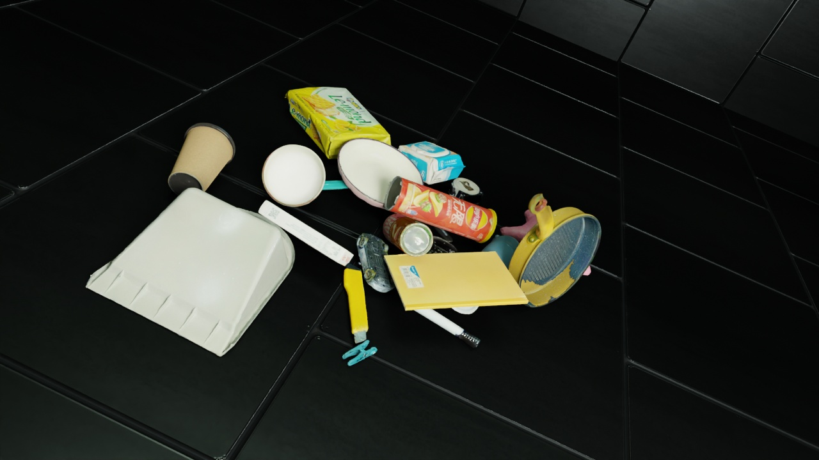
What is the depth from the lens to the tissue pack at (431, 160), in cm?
129.1
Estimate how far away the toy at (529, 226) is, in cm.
119.2
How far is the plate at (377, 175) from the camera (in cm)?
120.3
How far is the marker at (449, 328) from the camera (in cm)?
95.8
